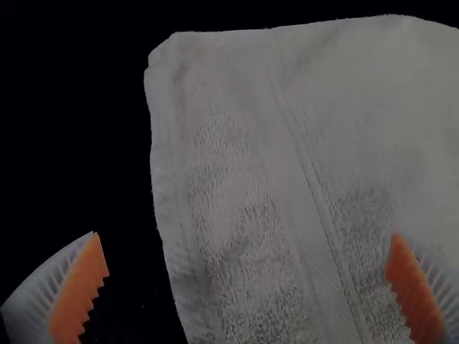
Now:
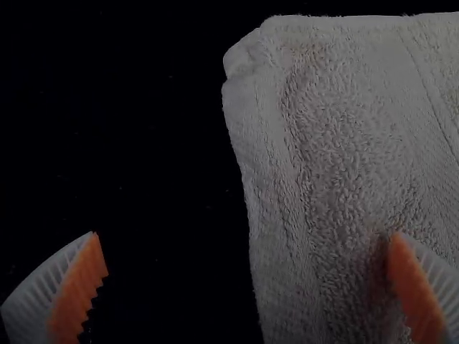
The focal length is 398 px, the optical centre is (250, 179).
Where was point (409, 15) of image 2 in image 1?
[269, 28]
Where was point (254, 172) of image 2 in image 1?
[156, 116]
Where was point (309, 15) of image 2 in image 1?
[199, 31]
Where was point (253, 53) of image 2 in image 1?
[164, 55]
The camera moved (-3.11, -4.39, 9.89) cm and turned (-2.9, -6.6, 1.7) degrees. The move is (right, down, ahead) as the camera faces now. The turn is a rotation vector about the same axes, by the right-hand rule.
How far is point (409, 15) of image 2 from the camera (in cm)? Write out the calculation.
In image 1: (269, 28)
Lens distortion: too large to triangulate
Depth ~ 14.7 cm
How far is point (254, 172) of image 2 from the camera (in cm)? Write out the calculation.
In image 1: (156, 116)
Lens distortion: small
With the camera's turn undone = (156, 116) rotated by (2.9, 6.6, -1.7) degrees = (201, 99)
Parallax in y = 99 - 172 = -73 px
Pixels from centre = 99 - 179 = -80 px
Depth = (focal length * move down - pixels from centre * move ahead) / parallax = (398 * (-4.39) - (-80) * 9.89) / (-73) = (-1747.22 - (-791.2)) / (-73) = -956.02 / (-73) = 13.1 cm
